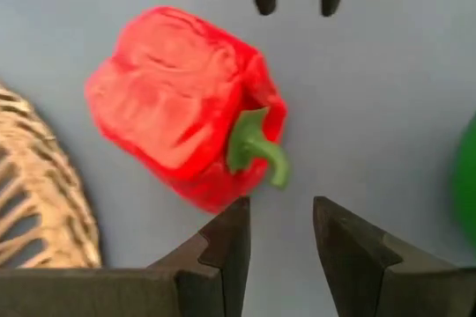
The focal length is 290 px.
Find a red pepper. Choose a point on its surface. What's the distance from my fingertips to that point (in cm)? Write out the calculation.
Where the fingertips would meet: pixel (281, 211), depth ≈ 11.0 cm
Red pepper: pixel (187, 105), depth ≈ 9.3 cm
Ahead = object depth - fingertip depth = 9.3 - 11.0 = -1.7 cm
Right of the fingertips ≈ -3.2 cm
Down from the fingertips ≈ -3.7 cm
Distance = sqrt(ahead^2 + right^2 + down^2) = sqrt((-1.7)^2 + (-3.2)^2 + (-3.7)^2) = 5.2 cm
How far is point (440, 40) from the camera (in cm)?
15.1
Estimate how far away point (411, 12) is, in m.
0.16
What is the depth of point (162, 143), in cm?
9.3
